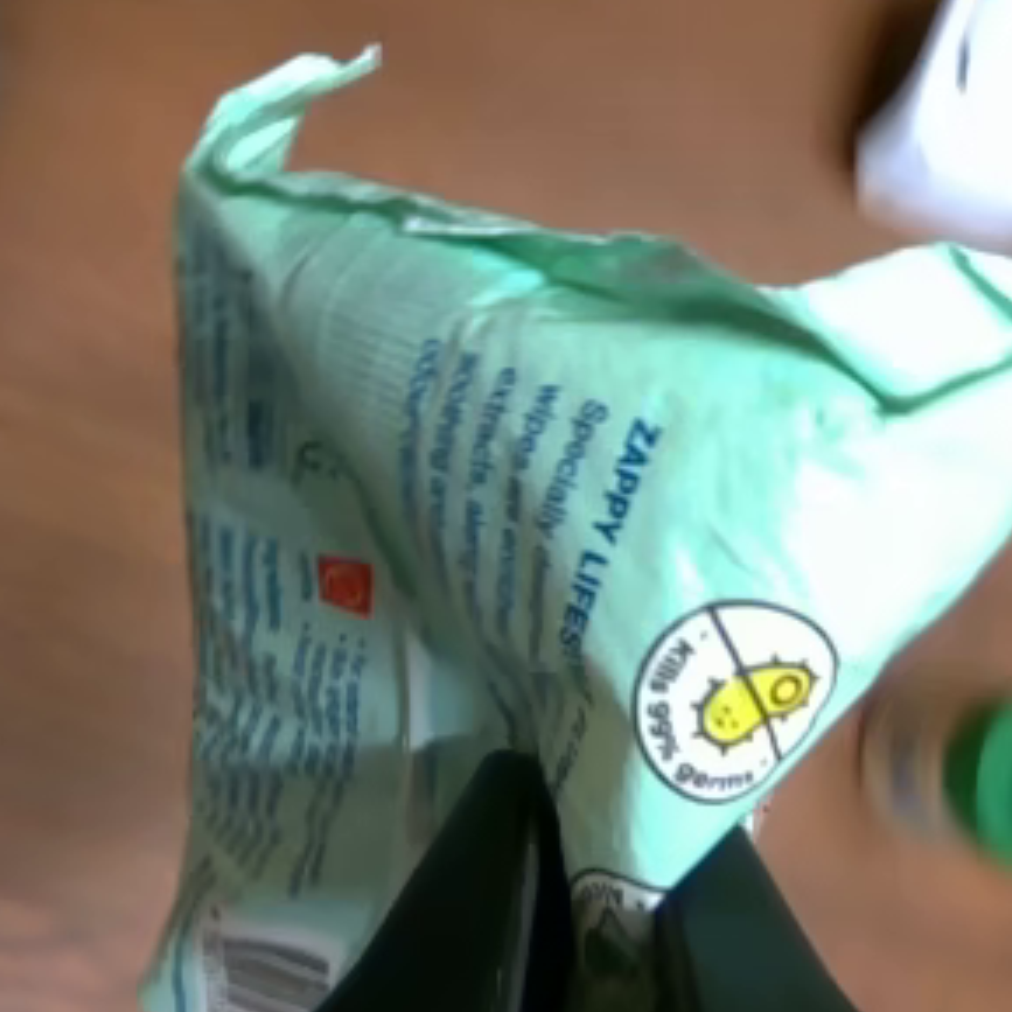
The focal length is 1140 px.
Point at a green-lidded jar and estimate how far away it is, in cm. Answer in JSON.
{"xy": [992, 775], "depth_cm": 40.7}
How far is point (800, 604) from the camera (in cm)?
8.4
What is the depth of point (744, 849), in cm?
7.6
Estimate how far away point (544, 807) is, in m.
0.085
